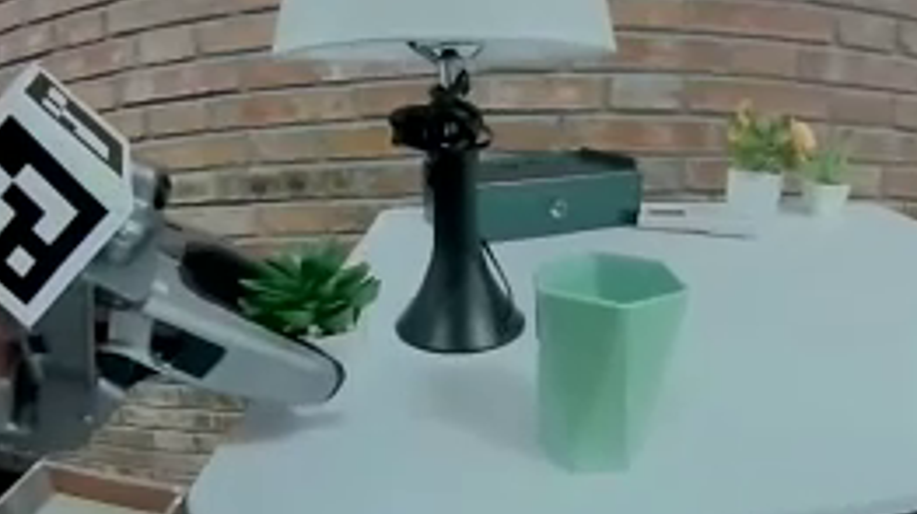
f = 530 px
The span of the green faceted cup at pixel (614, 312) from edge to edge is fifty-five millimetres.
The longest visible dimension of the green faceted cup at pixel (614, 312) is one hundred four millimetres.
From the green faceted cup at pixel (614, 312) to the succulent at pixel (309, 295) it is one hundred forty-nine millimetres.
